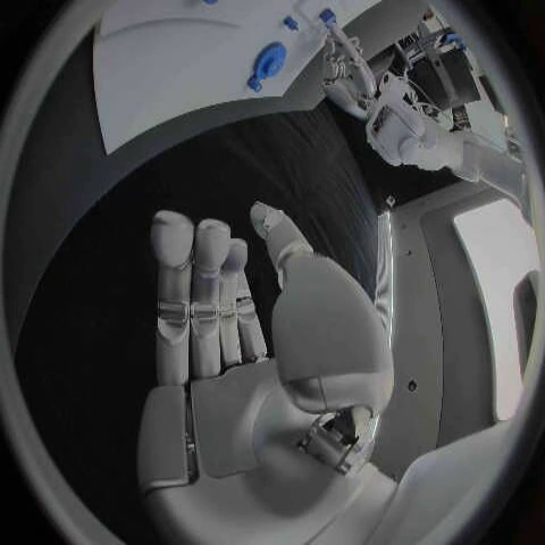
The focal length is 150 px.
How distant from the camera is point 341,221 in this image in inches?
53.04

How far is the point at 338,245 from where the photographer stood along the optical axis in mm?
1250

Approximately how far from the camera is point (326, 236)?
112.9 centimetres

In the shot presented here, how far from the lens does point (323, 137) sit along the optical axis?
1.391 m

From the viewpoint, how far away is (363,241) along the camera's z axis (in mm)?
1738

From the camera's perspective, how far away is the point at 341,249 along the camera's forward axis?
1272 mm

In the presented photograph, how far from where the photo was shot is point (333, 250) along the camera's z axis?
117.8cm

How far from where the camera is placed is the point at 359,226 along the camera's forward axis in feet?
5.537
